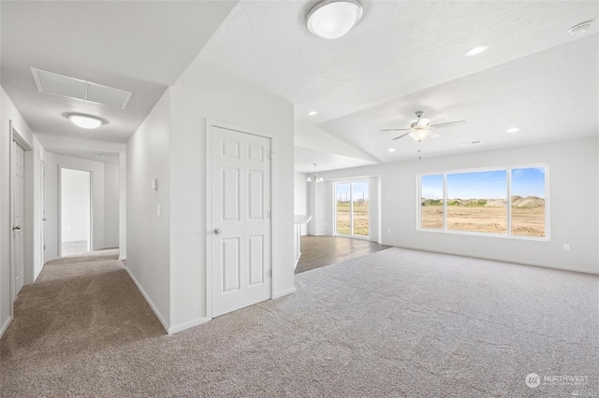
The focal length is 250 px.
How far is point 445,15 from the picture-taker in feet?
5.81

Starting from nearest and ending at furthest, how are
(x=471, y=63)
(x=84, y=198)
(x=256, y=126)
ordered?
(x=471, y=63) → (x=256, y=126) → (x=84, y=198)

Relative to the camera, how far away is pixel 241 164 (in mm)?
2908

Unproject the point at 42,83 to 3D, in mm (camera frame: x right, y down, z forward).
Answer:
(-2422, -1090, 2377)

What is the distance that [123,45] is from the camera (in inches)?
73.2

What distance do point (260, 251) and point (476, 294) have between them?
9.78 feet

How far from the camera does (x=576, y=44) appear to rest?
8.20ft

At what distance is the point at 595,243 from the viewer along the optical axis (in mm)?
4422

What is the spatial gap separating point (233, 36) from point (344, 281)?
11.4ft

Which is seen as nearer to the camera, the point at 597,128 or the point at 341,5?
the point at 341,5

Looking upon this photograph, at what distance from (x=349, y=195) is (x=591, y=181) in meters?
5.54

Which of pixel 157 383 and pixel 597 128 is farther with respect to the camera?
pixel 597 128

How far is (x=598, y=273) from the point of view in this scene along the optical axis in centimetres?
439

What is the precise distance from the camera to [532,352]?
210 centimetres

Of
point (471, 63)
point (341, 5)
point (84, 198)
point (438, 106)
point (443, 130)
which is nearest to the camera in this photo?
point (341, 5)

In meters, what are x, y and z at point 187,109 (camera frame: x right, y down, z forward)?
(-1.13, -0.90, 2.54)

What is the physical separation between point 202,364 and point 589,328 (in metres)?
3.65

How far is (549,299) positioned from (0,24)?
233 inches

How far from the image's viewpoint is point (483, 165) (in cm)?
568

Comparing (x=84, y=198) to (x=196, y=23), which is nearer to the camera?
(x=196, y=23)

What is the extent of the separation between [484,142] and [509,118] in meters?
1.09

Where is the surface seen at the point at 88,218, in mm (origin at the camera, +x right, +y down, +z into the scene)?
(-5758, 523, 6879)

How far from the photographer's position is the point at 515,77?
3.08 metres
